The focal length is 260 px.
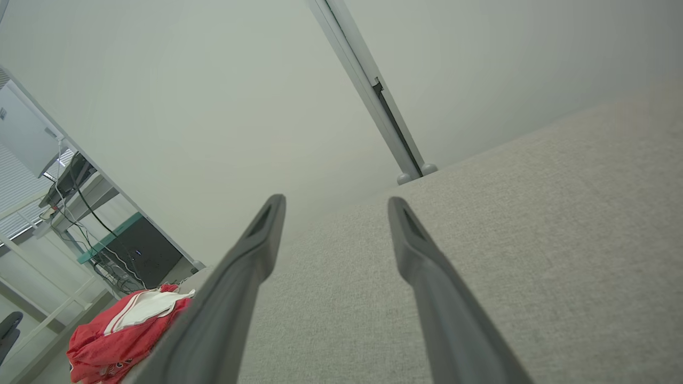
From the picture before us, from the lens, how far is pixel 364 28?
1.805 feet

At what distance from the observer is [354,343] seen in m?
0.225

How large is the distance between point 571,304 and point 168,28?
88.1 cm

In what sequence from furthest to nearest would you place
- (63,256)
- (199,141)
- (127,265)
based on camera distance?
1. (63,256)
2. (127,265)
3. (199,141)

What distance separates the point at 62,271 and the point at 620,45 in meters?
3.747

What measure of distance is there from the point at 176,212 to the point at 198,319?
3.598 feet

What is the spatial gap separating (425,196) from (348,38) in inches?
16.39

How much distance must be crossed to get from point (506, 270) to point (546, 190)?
104 millimetres

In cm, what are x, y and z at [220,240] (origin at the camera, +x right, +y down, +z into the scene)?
(-46.9, 20.2, 101.6)

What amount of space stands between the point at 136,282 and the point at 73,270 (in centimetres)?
122.4

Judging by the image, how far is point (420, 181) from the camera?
41.7 cm

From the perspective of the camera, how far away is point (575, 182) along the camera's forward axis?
0.783 ft

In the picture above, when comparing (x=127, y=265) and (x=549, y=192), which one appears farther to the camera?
(x=127, y=265)

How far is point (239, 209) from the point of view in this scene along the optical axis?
2.974ft

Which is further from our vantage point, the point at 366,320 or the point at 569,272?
the point at 366,320

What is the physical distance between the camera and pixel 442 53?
0.546 m

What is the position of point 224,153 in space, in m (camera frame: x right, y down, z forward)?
(-0.350, -0.109, 0.793)

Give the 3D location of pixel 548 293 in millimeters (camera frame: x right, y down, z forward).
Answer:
(144, 73, 175)

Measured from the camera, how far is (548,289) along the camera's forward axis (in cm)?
17.7

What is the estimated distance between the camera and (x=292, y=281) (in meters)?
0.354

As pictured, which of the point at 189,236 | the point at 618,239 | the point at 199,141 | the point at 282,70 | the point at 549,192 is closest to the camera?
the point at 618,239

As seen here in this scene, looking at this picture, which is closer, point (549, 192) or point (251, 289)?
point (251, 289)

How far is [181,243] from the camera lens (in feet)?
3.535
